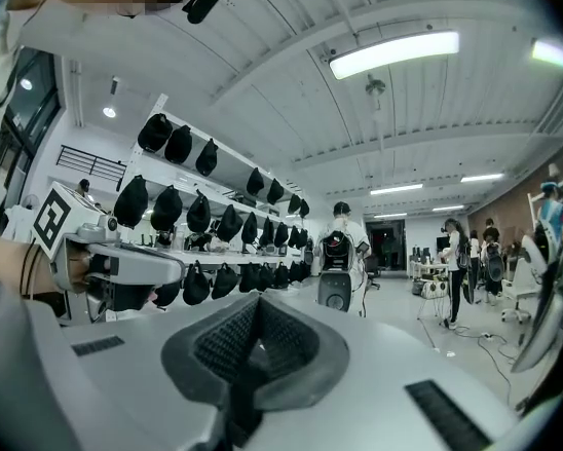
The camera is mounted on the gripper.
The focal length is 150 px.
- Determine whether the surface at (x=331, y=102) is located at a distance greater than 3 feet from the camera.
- yes
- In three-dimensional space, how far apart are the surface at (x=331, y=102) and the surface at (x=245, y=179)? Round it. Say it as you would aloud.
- five feet
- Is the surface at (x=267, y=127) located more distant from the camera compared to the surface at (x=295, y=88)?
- yes
